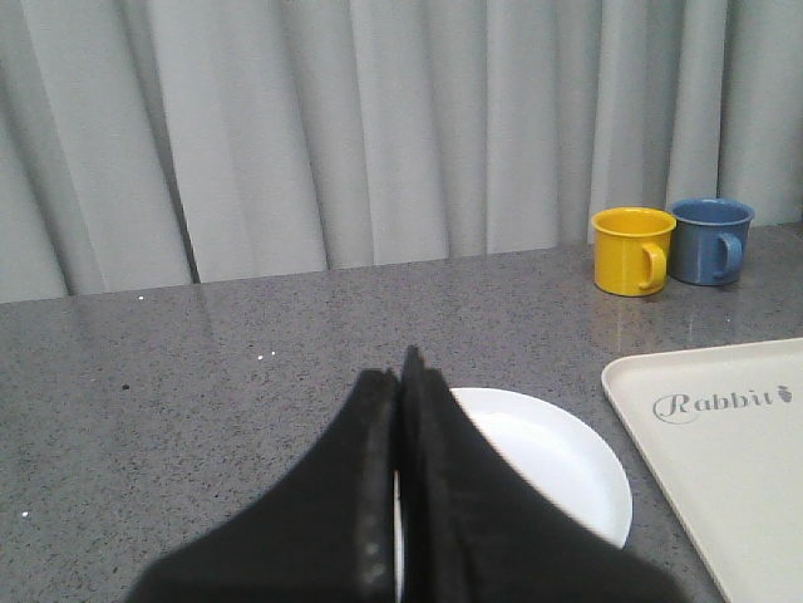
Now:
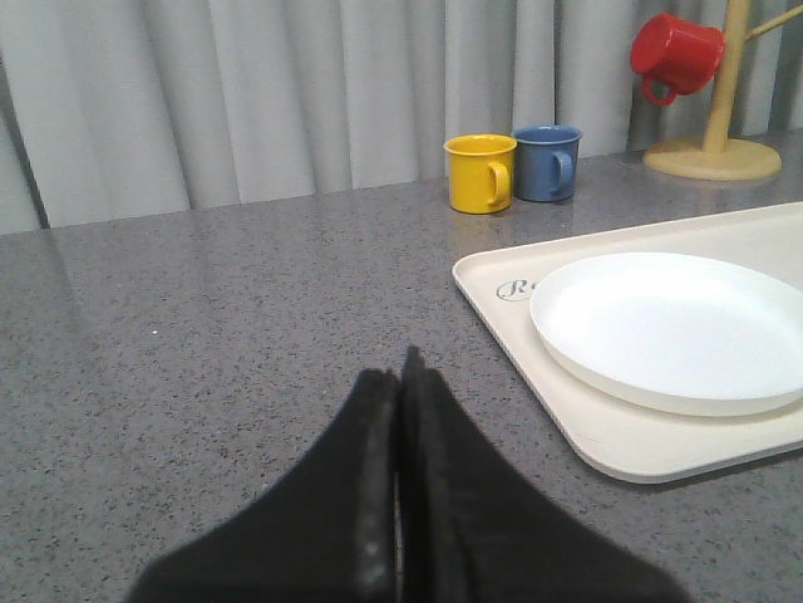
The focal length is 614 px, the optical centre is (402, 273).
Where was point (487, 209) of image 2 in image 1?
[638, 292]
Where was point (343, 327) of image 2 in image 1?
hidden
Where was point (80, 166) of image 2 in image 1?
[231, 227]
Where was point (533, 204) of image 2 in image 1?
[692, 287]
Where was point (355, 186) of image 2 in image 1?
[490, 251]
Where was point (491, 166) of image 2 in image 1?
[645, 248]
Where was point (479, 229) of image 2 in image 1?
[629, 317]
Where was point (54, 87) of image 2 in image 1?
[212, 155]
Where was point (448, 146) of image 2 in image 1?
[596, 220]
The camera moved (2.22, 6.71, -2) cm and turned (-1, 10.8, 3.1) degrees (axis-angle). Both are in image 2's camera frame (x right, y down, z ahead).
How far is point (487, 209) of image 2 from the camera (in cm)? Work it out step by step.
Match in image 1: (638, 292)
Lens distortion: small
With the camera's turn undone = (638, 292) rotated by (1, -10.8, -3.1) degrees = (513, 271)
Disparity in y = 271 - 209 = 62 px
Pixels from centre = 271 - 273 = -2 px
Depth = (focal length × move down - pixels from centre × move ahead) / disparity = (614 × 6.71 - (-2) × (-2)) / 62 = (4119.94 - 4) / 62 = 4115.94 / 62 = 66.4 cm
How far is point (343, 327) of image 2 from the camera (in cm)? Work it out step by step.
Match in image 1: hidden, so can't triangulate
Estimated depth ≈ 46.7 cm
